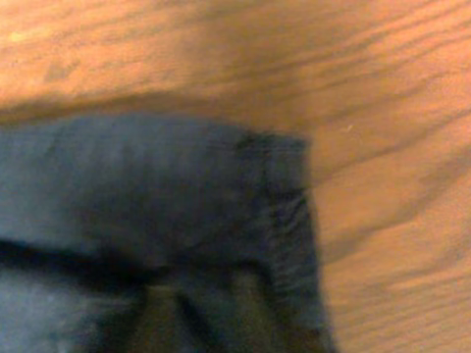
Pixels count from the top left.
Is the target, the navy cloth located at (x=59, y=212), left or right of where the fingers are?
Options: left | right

left

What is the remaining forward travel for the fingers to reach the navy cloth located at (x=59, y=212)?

0.8 in.

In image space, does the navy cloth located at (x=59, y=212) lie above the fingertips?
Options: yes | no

yes

